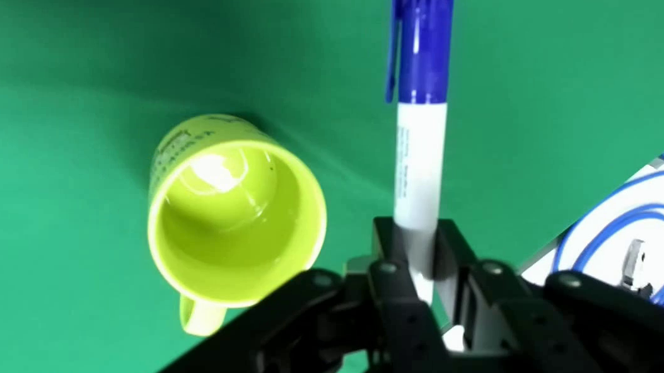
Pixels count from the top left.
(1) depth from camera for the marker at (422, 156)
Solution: 14.8 cm
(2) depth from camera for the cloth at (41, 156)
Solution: 26.7 cm
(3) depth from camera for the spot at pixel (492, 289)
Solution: 11.6 cm
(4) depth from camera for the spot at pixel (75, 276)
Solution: 29.4 cm
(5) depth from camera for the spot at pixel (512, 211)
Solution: 41.6 cm
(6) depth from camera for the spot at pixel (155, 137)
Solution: 28.7 cm
